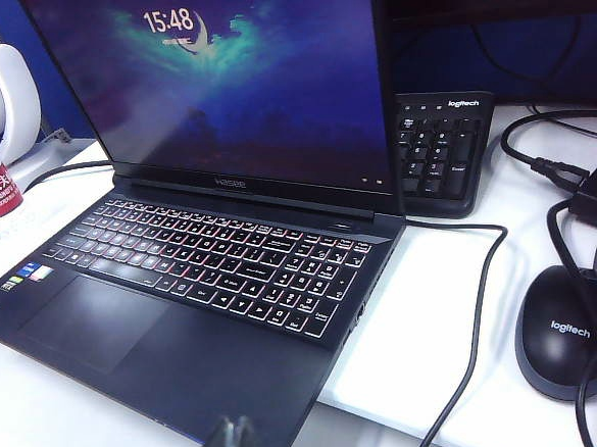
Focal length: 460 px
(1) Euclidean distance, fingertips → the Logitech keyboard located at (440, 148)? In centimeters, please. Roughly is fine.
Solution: I'd put it at 41 centimeters.
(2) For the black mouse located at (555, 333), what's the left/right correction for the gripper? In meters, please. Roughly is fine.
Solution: Around 0.17 meters to the right.
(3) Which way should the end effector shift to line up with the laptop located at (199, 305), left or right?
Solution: Left, no doubt.
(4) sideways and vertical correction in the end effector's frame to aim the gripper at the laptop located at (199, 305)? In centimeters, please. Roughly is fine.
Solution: The sideways and vertical offset from the gripper's axis to the laptop located at (199, 305) is 6 centimeters to the left and 16 centimeters down.
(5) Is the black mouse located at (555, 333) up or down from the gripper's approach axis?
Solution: To aim directly at the black mouse located at (555, 333), the end effector must shift, in its own frame, down.
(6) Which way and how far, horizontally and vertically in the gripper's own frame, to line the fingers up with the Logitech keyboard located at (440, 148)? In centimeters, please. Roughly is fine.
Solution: You'd move 16 centimeters to the right and 7 centimeters down.
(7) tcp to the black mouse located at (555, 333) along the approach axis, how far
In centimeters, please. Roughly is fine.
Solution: That'd be 14 centimeters.
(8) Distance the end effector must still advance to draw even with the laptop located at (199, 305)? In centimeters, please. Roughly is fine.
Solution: Around 23 centimeters to go.
